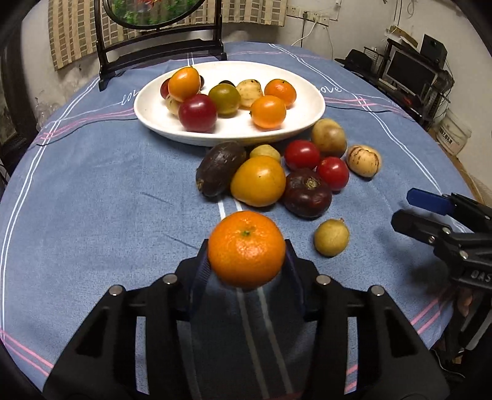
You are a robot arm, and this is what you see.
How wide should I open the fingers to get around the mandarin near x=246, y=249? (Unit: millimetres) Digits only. 43
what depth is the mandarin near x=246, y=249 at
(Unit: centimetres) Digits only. 9.1
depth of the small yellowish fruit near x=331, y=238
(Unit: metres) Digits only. 0.113
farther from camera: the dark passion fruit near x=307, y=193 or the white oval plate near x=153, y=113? white oval plate
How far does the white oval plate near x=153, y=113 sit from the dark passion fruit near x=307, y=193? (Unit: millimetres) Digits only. 209
